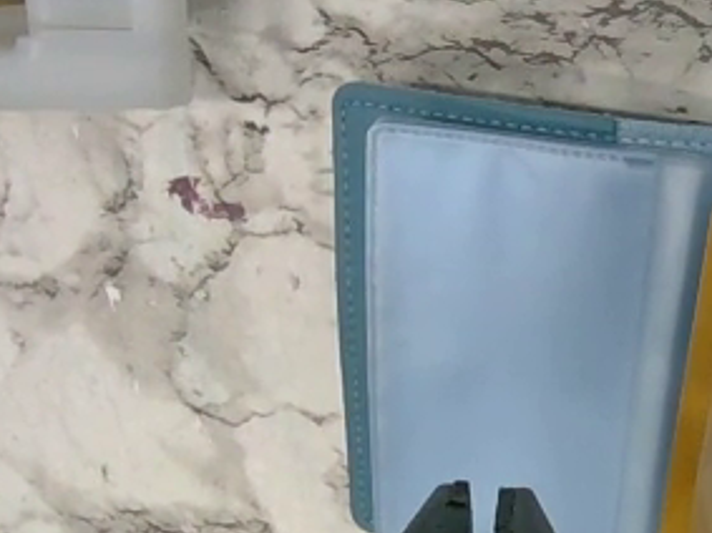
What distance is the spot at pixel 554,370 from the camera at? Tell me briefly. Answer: About 18.3 centimetres from the camera.
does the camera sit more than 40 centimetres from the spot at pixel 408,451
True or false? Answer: False.
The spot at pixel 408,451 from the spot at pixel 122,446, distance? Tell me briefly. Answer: Estimated: 13.4 centimetres.
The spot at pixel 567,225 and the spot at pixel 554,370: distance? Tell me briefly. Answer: That's roughly 2.9 centimetres.
